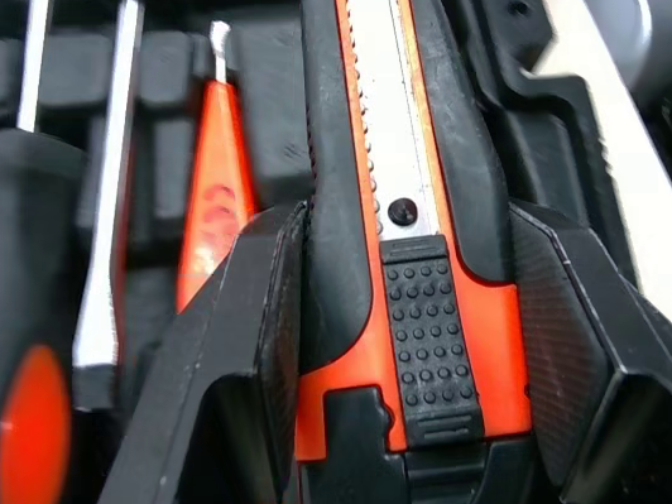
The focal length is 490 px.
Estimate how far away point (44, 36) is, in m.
0.11
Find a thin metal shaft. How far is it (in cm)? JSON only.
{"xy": [95, 339], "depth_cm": 8.6}
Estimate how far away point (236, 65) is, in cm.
11.3
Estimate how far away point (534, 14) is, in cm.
11.1
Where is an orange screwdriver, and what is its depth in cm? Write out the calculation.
Pixel: (221, 195)
Endpoints: (194, 166), (250, 173)
Size in the image = sqrt((250 - 194)^2 + (173 - 166)^2) = 56 px
True size: about 1.2 cm
Depth = focal length * true size / size in the image = 490 * 1.2 / 56 = 10.5 cm
